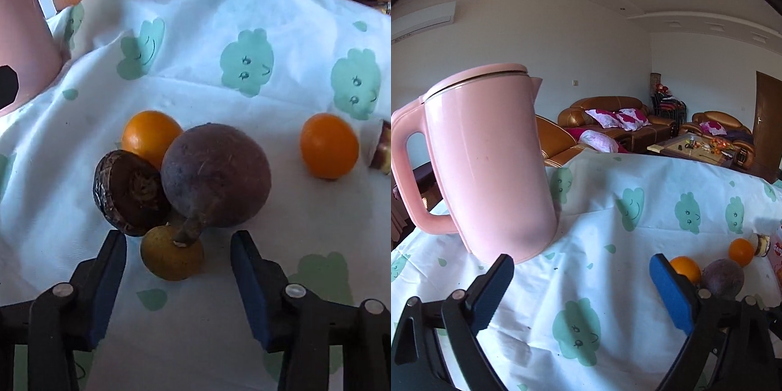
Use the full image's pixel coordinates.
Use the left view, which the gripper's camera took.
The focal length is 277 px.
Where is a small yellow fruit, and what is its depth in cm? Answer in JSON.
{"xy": [172, 257], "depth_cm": 10.7}
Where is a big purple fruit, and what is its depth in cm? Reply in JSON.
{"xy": [216, 175], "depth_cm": 10.7}
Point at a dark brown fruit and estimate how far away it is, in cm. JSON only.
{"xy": [131, 191], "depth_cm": 12.6}
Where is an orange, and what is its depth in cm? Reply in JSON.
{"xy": [151, 135], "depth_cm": 14.7}
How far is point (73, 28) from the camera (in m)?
0.272
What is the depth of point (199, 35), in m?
0.222
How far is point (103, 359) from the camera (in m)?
0.097
